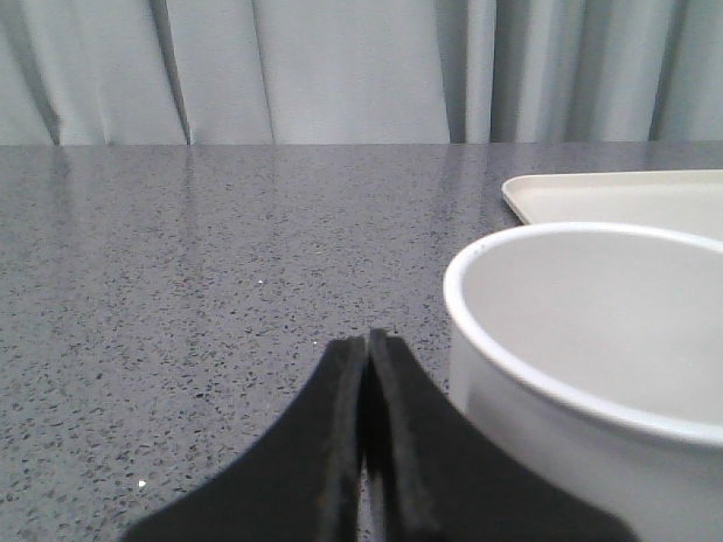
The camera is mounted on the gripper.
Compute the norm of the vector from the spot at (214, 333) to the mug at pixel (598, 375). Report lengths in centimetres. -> Around 17.7 centimetres.
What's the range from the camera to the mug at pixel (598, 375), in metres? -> I'd estimate 0.164 metres.
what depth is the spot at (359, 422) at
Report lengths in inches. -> 3.8 inches from the camera.
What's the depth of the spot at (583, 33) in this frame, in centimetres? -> Roughly 57.3 centimetres.
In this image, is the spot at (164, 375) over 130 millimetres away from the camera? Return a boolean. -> True
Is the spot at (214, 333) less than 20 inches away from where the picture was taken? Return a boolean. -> True
